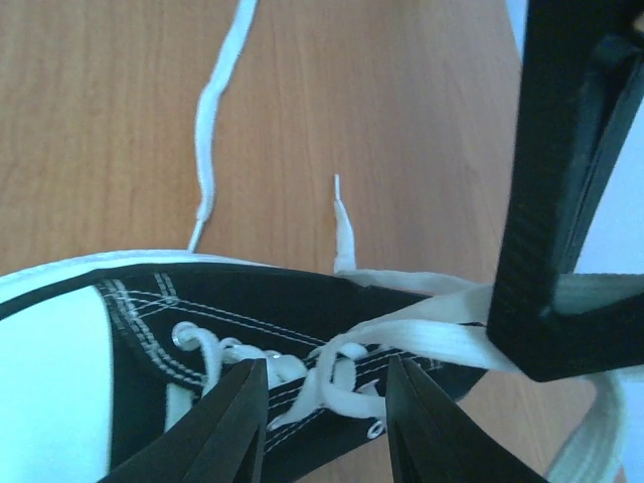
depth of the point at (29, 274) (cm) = 10.7
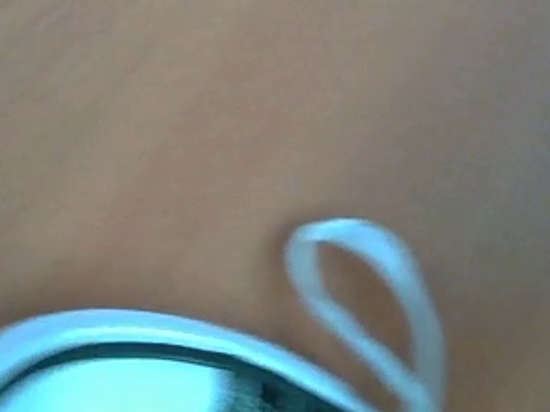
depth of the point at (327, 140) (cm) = 23.3
